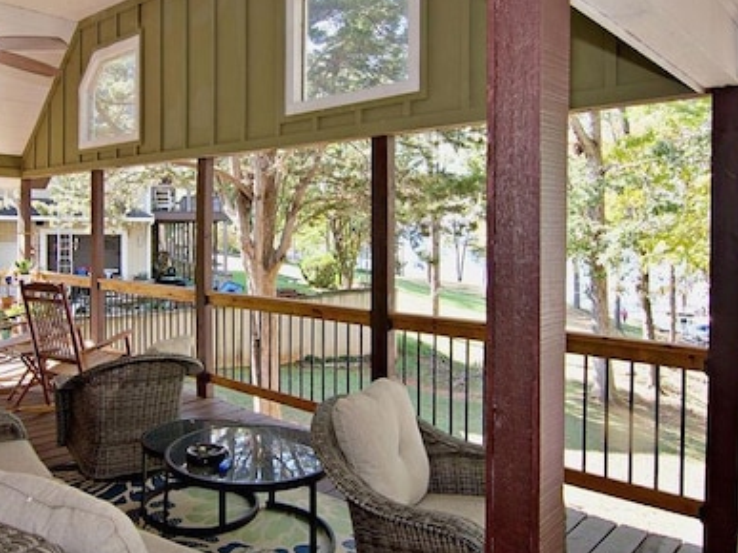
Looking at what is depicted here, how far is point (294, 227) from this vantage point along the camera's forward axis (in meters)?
9.91

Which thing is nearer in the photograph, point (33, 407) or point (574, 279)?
point (33, 407)

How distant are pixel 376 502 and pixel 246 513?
1.38 m

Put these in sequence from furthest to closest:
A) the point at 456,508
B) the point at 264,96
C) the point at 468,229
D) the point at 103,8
the point at 468,229
the point at 103,8
the point at 264,96
the point at 456,508

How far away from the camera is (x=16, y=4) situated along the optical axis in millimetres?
6356

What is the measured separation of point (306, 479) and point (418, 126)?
250 centimetres

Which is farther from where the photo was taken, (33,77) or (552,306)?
(33,77)

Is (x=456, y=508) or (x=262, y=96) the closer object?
(x=456, y=508)

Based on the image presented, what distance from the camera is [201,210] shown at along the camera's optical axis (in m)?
5.91

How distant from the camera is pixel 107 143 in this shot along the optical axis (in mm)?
6872

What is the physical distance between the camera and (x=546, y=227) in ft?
4.69

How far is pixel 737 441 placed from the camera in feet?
10.7

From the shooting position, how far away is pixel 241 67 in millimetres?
5416

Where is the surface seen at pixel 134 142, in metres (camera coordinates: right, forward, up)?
(-2.45, 6.54, 1.40)

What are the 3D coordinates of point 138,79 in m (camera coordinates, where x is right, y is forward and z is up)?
(-2.39, 6.47, 2.04)

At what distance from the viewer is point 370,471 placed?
2.44 m

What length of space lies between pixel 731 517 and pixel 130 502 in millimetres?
3051

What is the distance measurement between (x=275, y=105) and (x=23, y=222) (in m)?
5.31

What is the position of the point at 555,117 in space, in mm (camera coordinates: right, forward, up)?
(401, 1444, 347)

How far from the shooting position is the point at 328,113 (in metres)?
4.79

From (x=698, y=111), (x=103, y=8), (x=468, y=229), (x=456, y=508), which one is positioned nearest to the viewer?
(x=456, y=508)

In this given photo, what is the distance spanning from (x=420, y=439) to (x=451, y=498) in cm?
26

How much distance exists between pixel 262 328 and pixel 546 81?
7.05 metres
